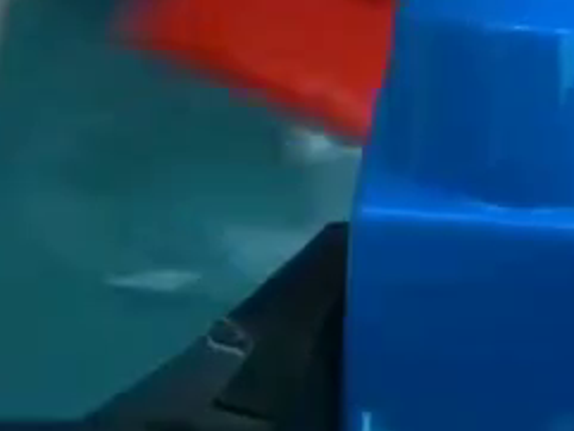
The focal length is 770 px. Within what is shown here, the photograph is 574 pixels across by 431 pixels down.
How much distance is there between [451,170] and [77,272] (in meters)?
0.216

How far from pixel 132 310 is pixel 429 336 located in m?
0.213

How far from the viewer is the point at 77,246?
0.269 m

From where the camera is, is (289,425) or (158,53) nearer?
(289,425)

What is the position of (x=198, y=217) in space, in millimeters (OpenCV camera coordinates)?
(-28, 0, 273)

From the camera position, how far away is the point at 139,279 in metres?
0.272

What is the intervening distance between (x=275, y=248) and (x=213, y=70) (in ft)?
0.224

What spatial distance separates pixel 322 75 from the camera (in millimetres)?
240

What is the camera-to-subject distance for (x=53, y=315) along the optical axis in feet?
0.888

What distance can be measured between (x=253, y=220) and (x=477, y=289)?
20.8 cm

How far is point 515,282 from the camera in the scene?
6.8 centimetres

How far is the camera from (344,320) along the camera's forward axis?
0.262 feet

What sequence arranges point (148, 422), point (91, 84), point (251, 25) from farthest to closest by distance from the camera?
point (91, 84)
point (251, 25)
point (148, 422)

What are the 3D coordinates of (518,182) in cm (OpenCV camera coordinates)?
(2.1, -0.3, 6.9)

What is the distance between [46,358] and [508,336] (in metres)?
0.226

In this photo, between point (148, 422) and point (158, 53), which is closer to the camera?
point (148, 422)

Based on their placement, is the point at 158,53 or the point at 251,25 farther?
the point at 158,53

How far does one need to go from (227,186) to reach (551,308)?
0.210 meters

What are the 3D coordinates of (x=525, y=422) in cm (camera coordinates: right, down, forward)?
(2.3, 2.0, 7.3)

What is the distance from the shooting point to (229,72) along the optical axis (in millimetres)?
240

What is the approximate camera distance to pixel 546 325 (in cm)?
6.9

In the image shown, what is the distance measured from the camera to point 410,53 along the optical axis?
0.244 ft

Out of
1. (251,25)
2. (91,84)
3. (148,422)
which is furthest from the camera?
(91,84)
